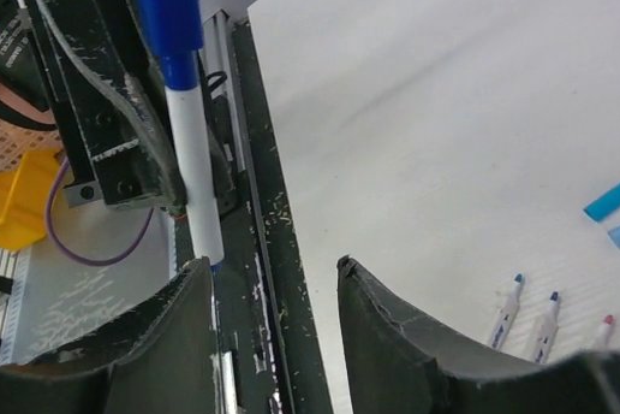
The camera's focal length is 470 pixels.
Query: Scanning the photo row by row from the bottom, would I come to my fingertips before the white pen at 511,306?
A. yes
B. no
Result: B.
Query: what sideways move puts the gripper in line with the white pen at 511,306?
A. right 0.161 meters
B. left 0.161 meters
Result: A.
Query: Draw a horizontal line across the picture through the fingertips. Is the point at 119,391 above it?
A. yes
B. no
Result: B.
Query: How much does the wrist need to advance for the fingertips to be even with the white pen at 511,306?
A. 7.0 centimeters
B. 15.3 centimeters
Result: A.
